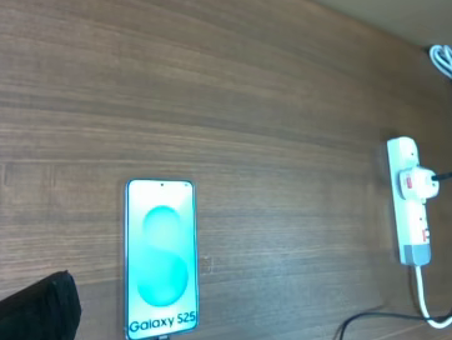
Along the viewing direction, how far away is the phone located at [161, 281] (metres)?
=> The camera is 0.380 metres from the phone located at [161, 281].
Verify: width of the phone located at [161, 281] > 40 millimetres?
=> Yes.
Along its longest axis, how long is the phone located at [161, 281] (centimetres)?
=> It's 14.3 centimetres long.
